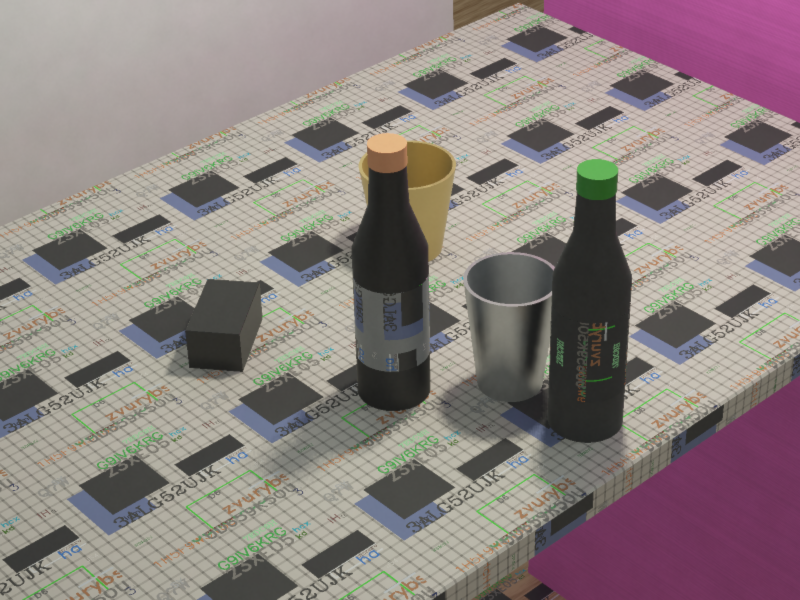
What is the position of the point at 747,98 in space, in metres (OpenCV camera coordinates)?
(0.378, -0.219, 1.905)

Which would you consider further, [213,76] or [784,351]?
[213,76]

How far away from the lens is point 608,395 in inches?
53.28

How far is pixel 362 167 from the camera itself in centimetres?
156.4

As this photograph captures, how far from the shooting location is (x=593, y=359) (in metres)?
1.329

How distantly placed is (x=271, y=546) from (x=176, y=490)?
0.100 meters

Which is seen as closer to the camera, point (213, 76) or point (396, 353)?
point (396, 353)

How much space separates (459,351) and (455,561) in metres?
0.256

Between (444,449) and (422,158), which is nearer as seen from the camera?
(444,449)

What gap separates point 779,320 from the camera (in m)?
1.506

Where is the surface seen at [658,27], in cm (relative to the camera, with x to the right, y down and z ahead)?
(29.0, -30.5, 196.3)

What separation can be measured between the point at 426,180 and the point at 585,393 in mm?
338

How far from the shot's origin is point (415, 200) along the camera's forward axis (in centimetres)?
153.6

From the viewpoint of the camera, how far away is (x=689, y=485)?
2247 mm

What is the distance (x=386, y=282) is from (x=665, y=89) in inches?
24.62

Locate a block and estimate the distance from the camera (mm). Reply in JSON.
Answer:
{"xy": [224, 325], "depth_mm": 1450}

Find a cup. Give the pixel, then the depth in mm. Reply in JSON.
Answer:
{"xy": [509, 327], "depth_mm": 1367}

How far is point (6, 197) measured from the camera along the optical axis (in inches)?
71.03

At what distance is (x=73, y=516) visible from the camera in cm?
131.7
